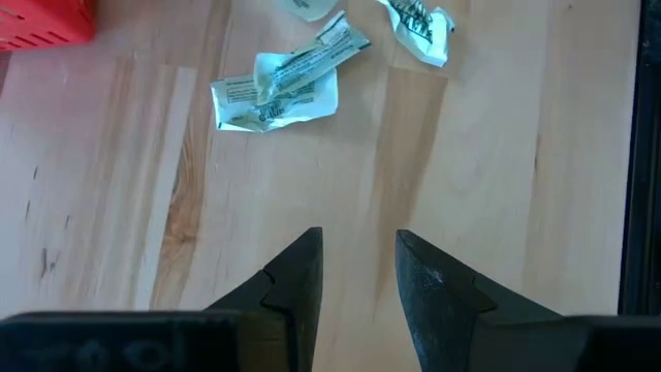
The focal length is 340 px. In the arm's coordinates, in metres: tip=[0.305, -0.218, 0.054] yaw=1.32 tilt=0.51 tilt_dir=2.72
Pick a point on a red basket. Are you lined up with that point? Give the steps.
Red basket: pixel (42, 24)
Where the gripper would land: (344, 245)
Gap right in the image ≈ -0.132 m
Gap up in the image ≈ 0.094 m
Image right, in the arm's axes = (cos(yaw), sin(yaw)) = (cos(1.32), sin(1.32)) = (0.248, 0.969)
Image up, in the arm's axes = (-sin(yaw), cos(yaw)) = (-0.969, 0.248)
Move = gap right × image right + gap up × image up = -0.132 × (0.248, 0.969) + 0.094 × (-0.969, 0.248) = (-0.124, -0.105) m
Goal = tip + move = (0.305, -0.218) + (-0.124, -0.105) = (0.181, -0.323) m
Length of the move = √((-0.124)² + (-0.105)²) = 0.162 m
Lined up (within 0.02 m)? 0.162 ≥ 0.02, so no
